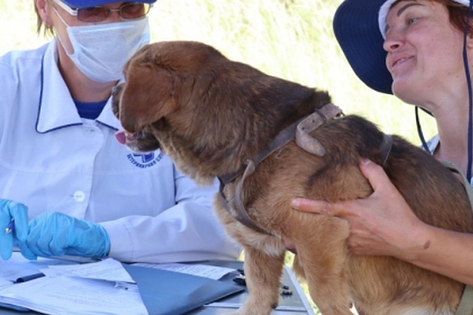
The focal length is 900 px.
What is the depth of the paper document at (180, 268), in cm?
252.2
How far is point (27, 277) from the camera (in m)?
2.309
